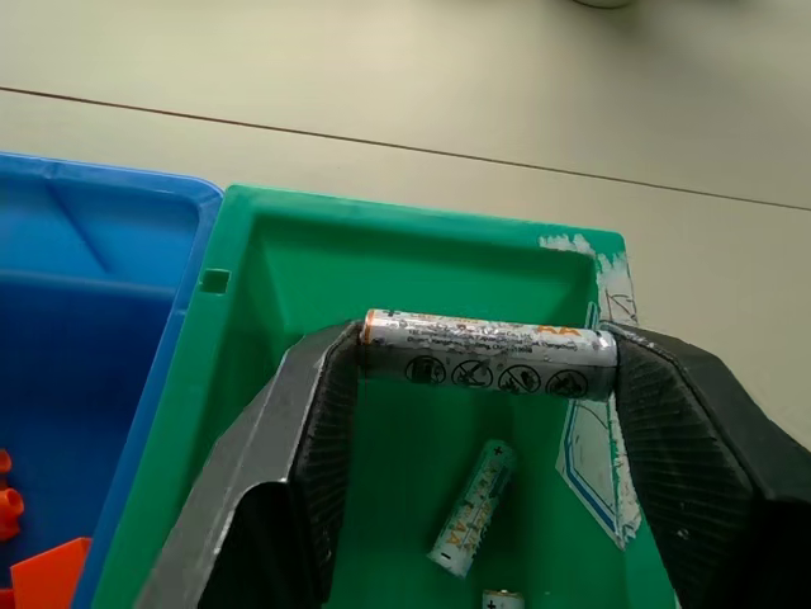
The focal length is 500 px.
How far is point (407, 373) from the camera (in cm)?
9.7
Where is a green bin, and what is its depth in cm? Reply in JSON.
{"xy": [297, 263], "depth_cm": 15.4}
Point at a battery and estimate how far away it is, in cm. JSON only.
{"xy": [418, 348], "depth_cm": 9.6}
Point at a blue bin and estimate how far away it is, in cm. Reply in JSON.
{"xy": [103, 244], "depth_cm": 17.3}
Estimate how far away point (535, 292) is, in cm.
15.6
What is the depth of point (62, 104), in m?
0.244
